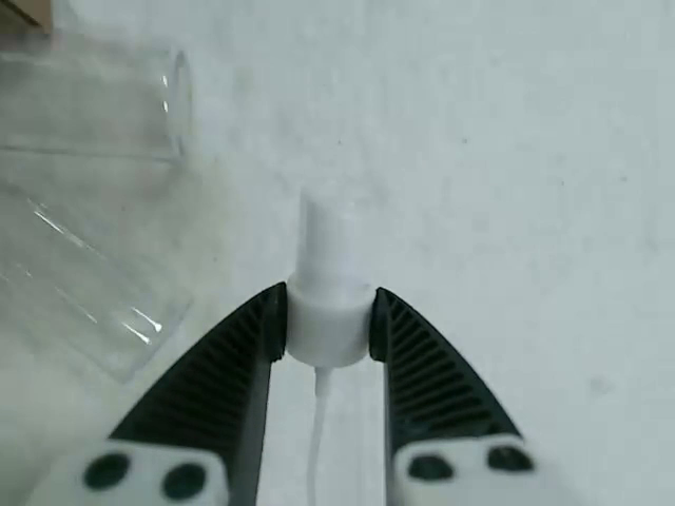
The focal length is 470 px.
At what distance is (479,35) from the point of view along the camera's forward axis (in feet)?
0.671

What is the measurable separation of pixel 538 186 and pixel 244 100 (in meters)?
0.134

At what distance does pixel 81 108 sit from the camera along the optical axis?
0.635ft

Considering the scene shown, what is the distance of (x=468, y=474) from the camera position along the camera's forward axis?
7.4cm

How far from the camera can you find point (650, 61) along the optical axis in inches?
8.38

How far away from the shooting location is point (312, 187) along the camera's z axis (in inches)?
8.07

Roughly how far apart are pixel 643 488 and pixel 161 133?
28.2cm

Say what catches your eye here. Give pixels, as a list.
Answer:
- clear containers (96, 105)

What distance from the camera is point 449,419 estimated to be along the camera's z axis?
8.9 cm

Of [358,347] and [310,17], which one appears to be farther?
[310,17]

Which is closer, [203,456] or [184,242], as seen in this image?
[203,456]

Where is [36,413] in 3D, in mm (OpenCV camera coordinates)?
(-135, 70, 207)

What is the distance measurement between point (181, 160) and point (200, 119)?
0.019 meters

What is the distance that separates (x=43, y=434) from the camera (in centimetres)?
20.8

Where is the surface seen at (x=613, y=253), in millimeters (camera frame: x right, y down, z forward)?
(123, 0, 221)

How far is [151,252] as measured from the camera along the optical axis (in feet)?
0.664
